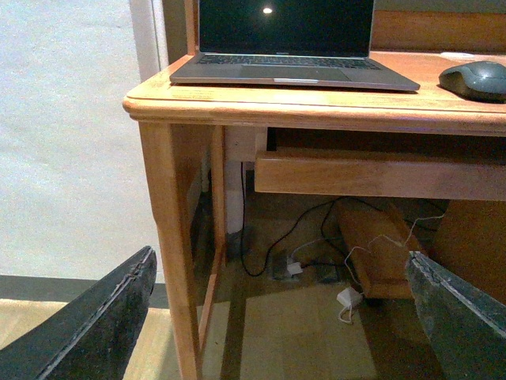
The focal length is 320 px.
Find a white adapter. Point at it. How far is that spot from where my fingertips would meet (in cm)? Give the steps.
Where the fingertips would meet: pixel (280, 261), depth ≈ 10.2 cm
White adapter: pixel (349, 297), depth ≈ 102.4 cm
Forward = object depth − fingertip depth = 102.4 − 10.2 = 92.2 cm
Right of the fingertips ≈ 30.5 cm
Down from the fingertips ≈ 31.3 cm
Straight-line distance = √(forward² + right² + down²) = √(92.2² + 30.5² + 31.3²) = 102.0 cm
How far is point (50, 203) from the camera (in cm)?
76.5
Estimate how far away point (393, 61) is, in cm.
61.6
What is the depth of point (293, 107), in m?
0.324
